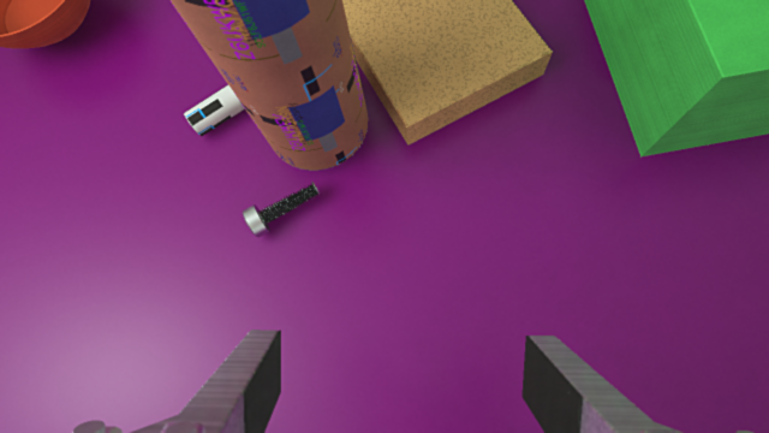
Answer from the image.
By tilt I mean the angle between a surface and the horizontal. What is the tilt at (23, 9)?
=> 0°.
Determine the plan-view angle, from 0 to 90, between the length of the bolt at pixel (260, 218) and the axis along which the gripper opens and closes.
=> 30°.
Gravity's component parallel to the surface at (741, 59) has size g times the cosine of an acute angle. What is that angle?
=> 90°.
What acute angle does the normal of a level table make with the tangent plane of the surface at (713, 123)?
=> 0°.
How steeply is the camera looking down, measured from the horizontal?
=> 72°.
